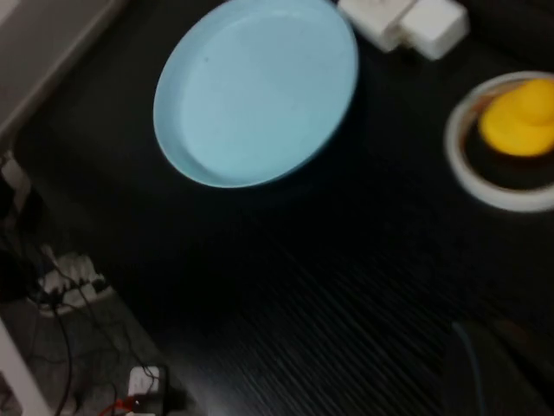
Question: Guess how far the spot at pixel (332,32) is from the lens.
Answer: 434 mm

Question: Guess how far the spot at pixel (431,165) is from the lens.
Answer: 374 mm

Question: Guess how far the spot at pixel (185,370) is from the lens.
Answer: 399 mm

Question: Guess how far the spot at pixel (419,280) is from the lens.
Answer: 352 mm

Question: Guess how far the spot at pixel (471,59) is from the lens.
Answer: 387 mm

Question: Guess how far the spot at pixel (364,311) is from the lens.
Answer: 359 mm

